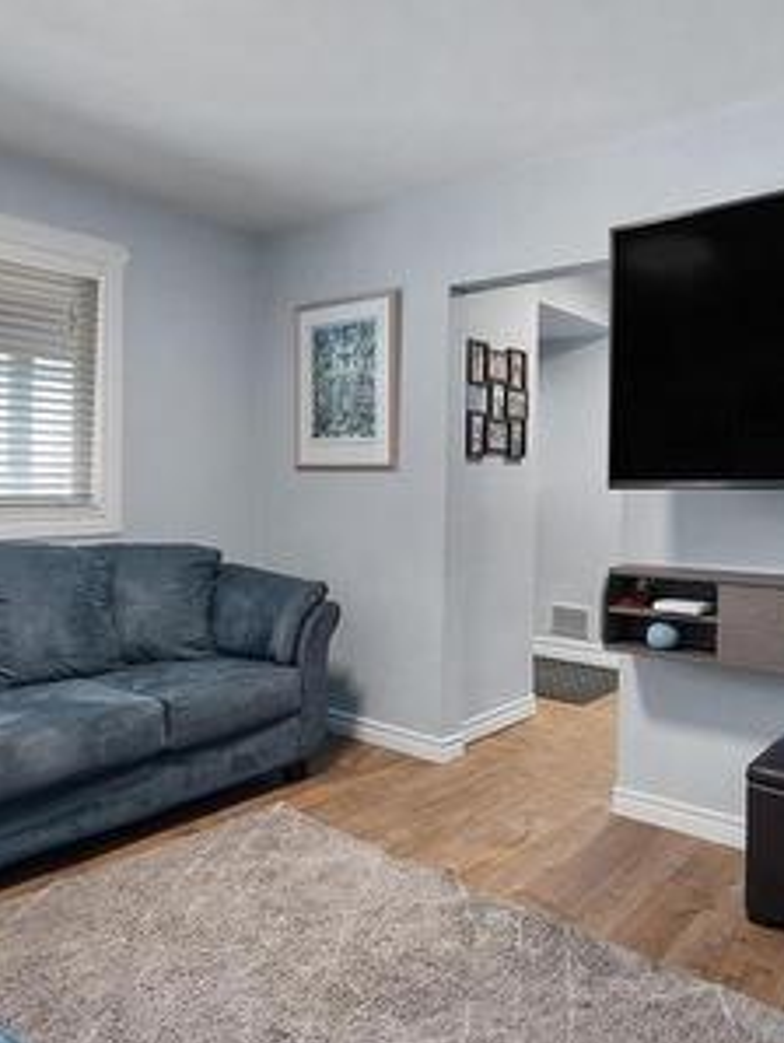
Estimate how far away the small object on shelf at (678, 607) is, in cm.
250.4
